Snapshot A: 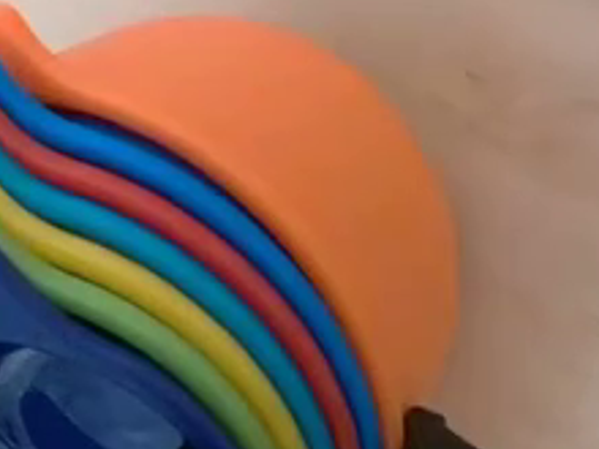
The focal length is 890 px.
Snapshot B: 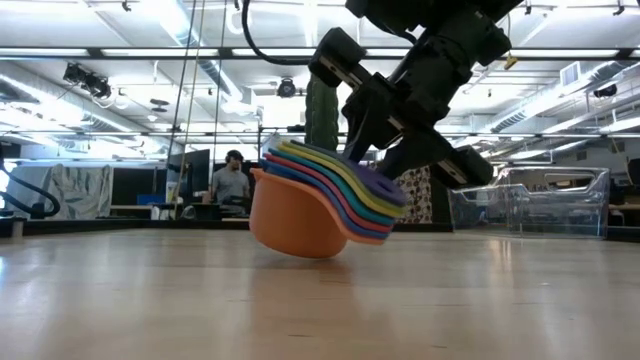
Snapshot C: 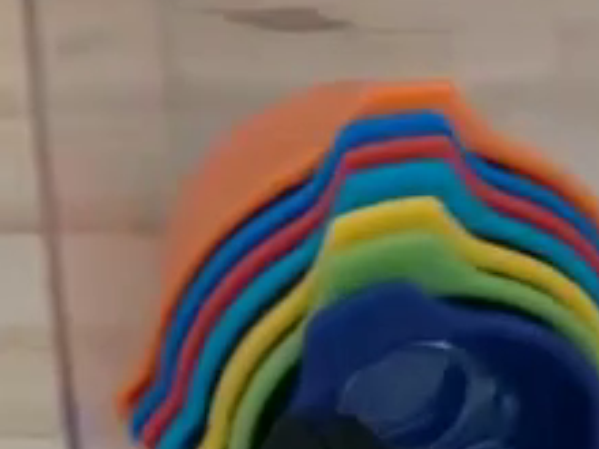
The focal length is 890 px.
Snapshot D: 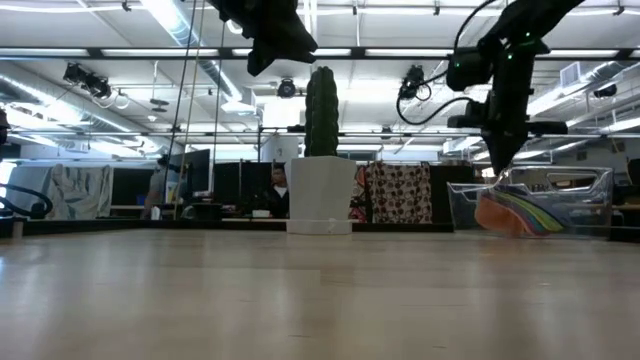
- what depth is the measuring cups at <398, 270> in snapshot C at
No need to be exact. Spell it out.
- Thirteen centimetres.
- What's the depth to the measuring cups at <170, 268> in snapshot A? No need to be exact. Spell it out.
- Eight centimetres.
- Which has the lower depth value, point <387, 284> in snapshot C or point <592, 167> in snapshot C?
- Point <387, 284> in snapshot C.
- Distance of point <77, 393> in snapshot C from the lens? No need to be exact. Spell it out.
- Twenty-two centimetres.
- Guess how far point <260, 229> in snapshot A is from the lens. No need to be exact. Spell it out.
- Nine centimetres.
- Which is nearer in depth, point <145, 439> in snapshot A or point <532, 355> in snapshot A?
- Point <145, 439> in snapshot A.
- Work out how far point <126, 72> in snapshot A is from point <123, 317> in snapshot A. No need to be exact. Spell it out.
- Three centimetres.
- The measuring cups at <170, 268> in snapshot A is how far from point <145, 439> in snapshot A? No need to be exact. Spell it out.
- Three centimetres.
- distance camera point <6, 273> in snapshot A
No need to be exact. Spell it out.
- Eight centimetres.
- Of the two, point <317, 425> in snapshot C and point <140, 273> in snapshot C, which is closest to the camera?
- Point <317, 425> in snapshot C.
